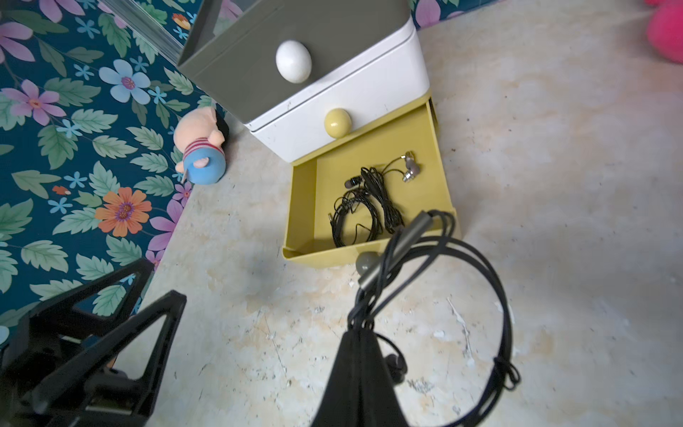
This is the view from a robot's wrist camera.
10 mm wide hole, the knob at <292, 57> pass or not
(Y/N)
N.
